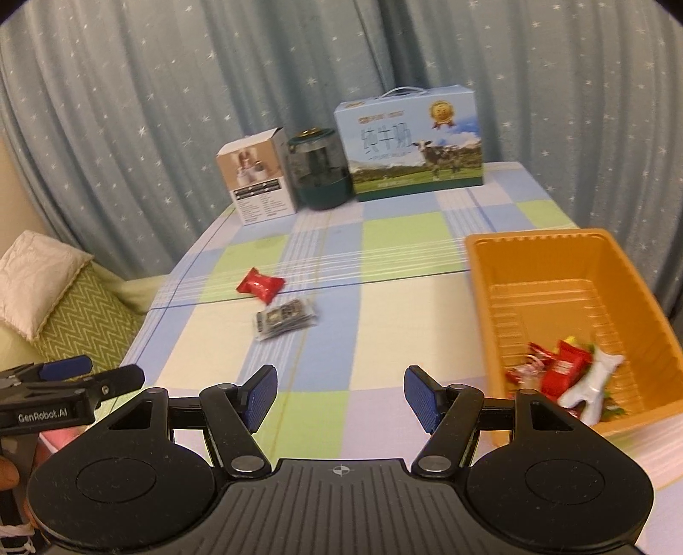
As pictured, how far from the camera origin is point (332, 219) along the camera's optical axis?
0.632m

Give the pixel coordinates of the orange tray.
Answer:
[632, 299]

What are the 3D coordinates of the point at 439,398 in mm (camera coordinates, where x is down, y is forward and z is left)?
(32, 95, -31)

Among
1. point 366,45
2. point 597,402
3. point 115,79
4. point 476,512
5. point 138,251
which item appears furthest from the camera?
point 138,251

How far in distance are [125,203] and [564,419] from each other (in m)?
1.322

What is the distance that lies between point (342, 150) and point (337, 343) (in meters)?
0.416

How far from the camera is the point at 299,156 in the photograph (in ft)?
1.947

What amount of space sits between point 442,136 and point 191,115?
69.7 centimetres

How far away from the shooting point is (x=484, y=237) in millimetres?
364

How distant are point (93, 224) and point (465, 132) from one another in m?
1.367

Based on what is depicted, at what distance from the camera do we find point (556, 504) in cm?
3.8

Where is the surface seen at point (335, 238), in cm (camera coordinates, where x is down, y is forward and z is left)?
(-10.2, 57.0, 1.0)

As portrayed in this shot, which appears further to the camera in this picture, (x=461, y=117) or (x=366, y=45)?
(x=366, y=45)

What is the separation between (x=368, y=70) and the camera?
59.1 centimetres

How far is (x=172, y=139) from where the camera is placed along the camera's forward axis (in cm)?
80.1

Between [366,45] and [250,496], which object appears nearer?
[250,496]

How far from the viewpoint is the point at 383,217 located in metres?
0.586

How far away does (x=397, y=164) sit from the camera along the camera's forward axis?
59.4 cm
